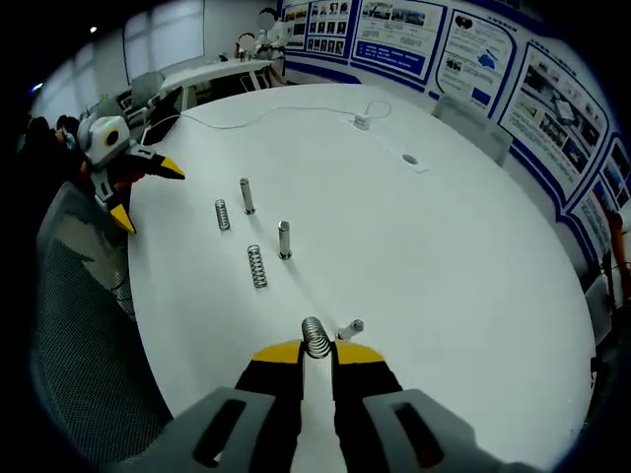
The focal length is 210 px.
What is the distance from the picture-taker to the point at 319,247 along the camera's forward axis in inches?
10.79

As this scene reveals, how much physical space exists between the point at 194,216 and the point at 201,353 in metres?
0.202

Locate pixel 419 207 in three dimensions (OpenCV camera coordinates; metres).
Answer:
(0.182, -0.066, 0.345)

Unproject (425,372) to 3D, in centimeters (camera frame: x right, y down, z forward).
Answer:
(12.7, 15.5, 19.1)

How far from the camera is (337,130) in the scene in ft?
1.562

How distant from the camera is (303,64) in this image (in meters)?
2.573

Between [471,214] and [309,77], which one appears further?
[309,77]

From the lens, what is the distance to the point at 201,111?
527 mm

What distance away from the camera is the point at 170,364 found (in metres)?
0.163

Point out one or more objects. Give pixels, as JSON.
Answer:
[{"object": "held spring", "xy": [315, 338]}]

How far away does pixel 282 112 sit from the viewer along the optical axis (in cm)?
51.9

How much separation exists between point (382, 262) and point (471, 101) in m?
2.065

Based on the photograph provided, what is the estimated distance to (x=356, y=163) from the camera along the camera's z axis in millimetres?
395

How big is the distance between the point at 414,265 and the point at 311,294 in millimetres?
152

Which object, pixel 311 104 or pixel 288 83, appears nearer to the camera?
pixel 311 104

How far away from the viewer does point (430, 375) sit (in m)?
0.189

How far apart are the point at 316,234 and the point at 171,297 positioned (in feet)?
0.704

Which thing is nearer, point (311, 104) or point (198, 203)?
point (198, 203)
